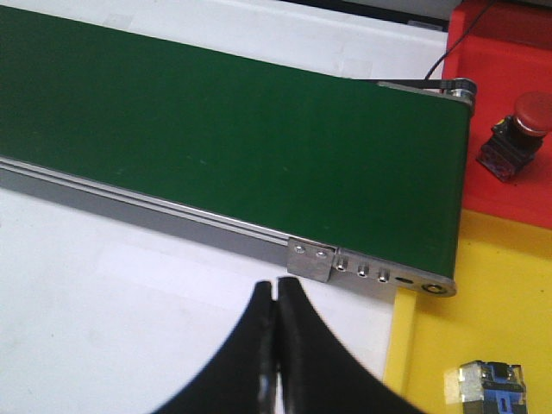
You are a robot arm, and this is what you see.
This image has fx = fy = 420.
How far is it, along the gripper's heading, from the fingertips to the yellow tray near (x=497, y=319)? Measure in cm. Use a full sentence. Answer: The fingertips would draw level with the yellow tray after a forward move of 17.1cm.
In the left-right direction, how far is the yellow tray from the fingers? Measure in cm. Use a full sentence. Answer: Measured left/right from the fingertips, the yellow tray sits 16.8cm right.
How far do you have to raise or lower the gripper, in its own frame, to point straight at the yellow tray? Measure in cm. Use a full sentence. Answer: Measured in the wrist cam image, the yellow tray's vertical distance from the end effector's aim line is 13.0cm down.
